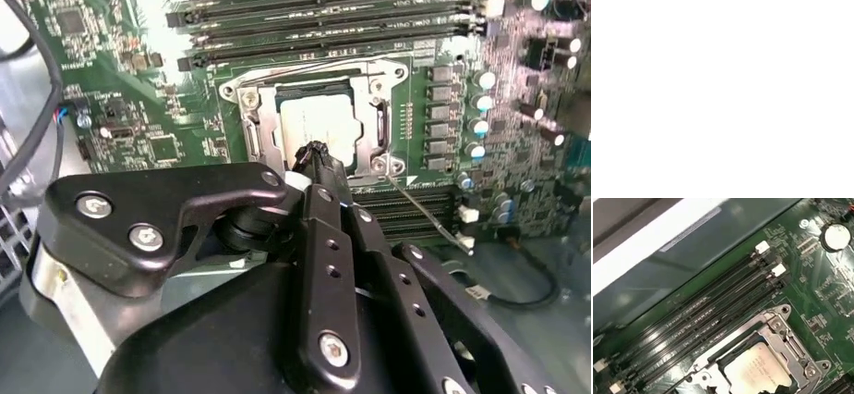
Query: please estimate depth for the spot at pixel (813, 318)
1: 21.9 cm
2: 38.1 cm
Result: 1: 21.9 cm
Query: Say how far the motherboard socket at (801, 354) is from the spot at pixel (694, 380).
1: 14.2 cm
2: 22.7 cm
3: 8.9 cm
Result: 3: 8.9 cm
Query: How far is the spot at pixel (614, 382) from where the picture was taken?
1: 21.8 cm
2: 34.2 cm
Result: 1: 21.8 cm
